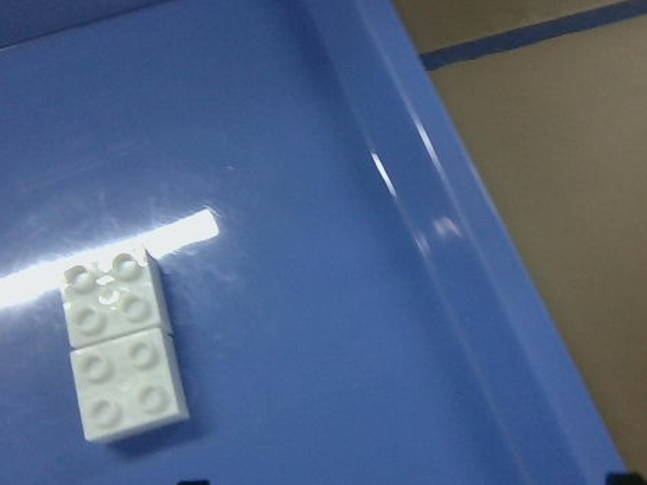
Where along the depth axis is the blocks at [120, 348], counting from the camera, in metres? Round it. Answer in JSON. Answer: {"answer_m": 0.23}
In three-dimensional space, how far apart are the blocks at [120, 348] and the spot at pixel [92, 7], in metres? Round it. Answer in JSON. Answer: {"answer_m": 0.16}
Can you tell how far the spot at pixel [194, 15] is from the camera, in metres? Round it. Answer in JSON. Answer: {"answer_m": 0.30}
